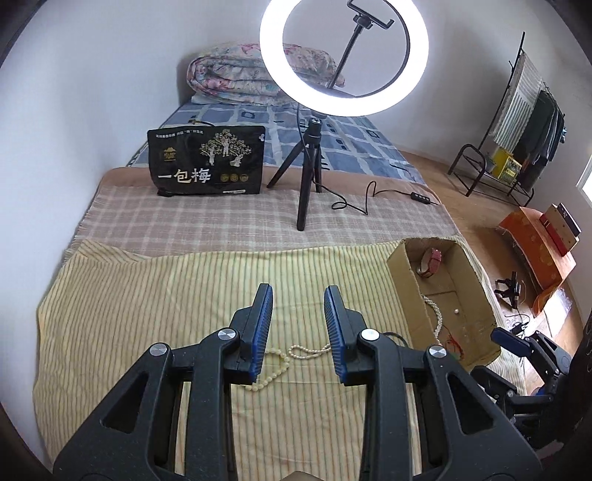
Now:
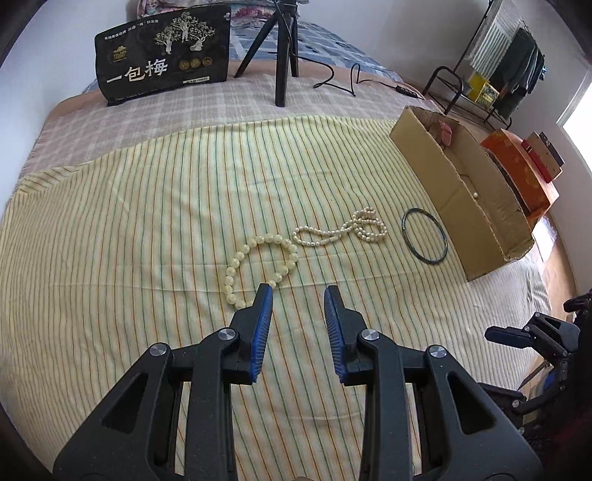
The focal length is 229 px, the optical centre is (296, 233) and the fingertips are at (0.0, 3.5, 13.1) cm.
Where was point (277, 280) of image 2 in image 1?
[273, 376]
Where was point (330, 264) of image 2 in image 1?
[310, 372]
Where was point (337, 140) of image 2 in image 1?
[338, 272]
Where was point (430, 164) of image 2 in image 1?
[409, 296]
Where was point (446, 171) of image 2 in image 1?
[419, 306]
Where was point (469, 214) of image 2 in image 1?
[429, 342]
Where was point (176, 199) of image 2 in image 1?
[214, 312]
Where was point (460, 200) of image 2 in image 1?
[424, 329]
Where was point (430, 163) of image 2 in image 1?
[409, 295]
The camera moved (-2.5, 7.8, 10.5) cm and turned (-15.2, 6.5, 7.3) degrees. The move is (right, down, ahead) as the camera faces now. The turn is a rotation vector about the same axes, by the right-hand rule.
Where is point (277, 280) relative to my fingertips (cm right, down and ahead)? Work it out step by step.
Same point in image 1: (273, 376)
Lens distortion: too large to triangulate
Estimated depth ≈ 17.5 cm
Right of the camera = (x - centre x) · depth / focal length = (277 - 296) · 17.5 / 229 = -1.5 cm
Down from the camera = (y - centre y) · depth / focal length = (280 - 233) · 17.5 / 229 = 3.6 cm
From the fingertips = (right, down, depth) - fingertips = (-1.5, 3.6, 17.5) - (0.0, 3.5, 13.1) = (-1.5, 0.1, 4.4) cm
Would closing now pinch that exact spot? no
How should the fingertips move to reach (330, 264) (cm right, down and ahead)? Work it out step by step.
Same point in image 1: (310, 372)
Lens distortion: too large to triangulate
Estimated depth ≈ 19.1 cm
Right of the camera = (x - centre x) · depth / focal length = (330 - 296) · 19.1 / 229 = 2.8 cm
Down from the camera = (y - centre y) · depth / focal length = (264 - 233) · 19.1 / 229 = 2.6 cm
From the fingertips = (right, down, depth) - fingertips = (2.8, 2.6, 19.1) - (0.0, 3.5, 13.1) = (2.8, -0.9, 6.0) cm
Would closing now pinch that exact spot? no
